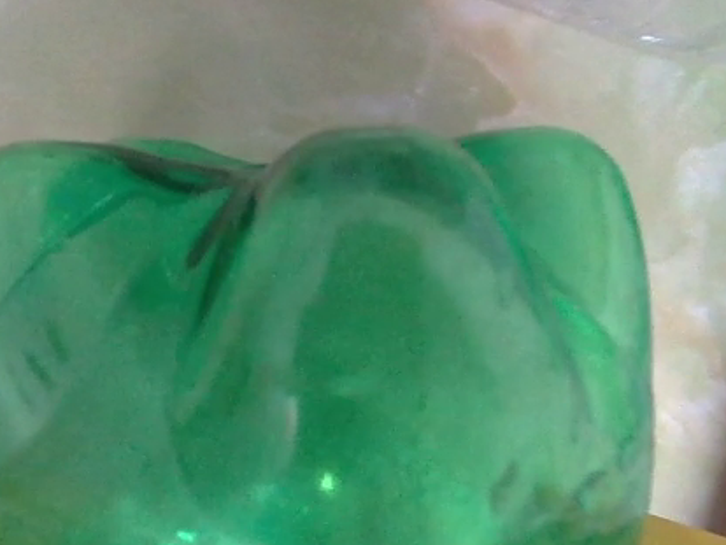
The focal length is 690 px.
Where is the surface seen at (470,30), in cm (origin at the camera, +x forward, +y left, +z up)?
(10.6, -1.6, 3.7)

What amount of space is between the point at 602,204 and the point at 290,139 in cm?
5.5

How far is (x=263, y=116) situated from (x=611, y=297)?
2.67 inches

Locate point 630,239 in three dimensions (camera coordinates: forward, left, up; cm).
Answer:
(12.3, -4.6, 0.6)

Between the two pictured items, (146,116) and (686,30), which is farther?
(686,30)

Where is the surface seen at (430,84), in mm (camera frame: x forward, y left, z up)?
(105, -10, 28)

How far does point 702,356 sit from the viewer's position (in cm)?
13.4

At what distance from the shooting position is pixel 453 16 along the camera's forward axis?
0.105 metres

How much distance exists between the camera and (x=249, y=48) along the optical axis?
0.309ft

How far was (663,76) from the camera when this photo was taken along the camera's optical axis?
0.396ft

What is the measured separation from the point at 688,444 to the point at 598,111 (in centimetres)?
6.6

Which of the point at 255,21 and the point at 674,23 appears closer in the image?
the point at 255,21

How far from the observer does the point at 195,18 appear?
0.298 ft

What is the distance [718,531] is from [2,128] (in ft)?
0.485

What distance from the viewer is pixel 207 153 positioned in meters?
0.094

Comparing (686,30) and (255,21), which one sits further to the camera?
(686,30)

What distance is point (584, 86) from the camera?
115 mm

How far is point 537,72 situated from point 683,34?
0.029 metres

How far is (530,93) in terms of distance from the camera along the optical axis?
0.112m

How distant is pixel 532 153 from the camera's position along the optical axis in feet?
0.372
